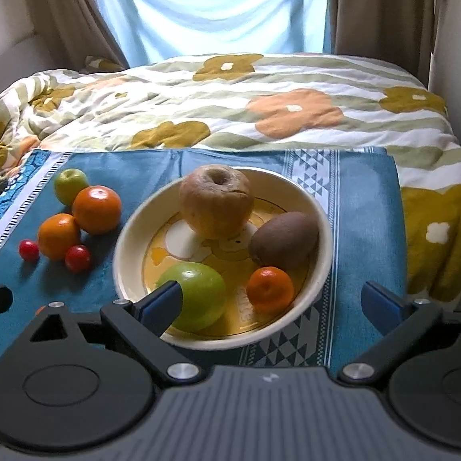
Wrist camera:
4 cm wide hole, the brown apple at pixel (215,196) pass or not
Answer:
No.
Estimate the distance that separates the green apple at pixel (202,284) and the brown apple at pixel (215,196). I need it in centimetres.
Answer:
8 cm.
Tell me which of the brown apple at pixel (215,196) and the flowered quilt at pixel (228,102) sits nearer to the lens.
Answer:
The brown apple.
